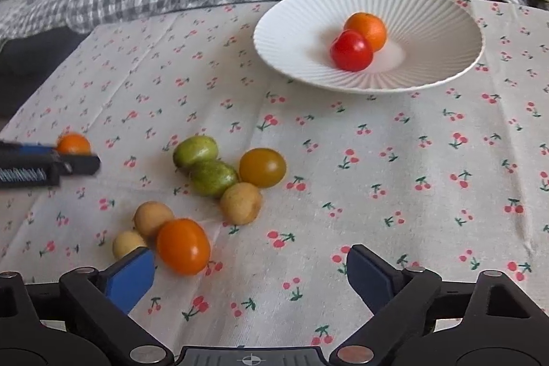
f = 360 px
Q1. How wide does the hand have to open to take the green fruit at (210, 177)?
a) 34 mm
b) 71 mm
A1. a) 34 mm

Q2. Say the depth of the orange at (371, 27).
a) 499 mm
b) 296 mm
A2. b) 296 mm

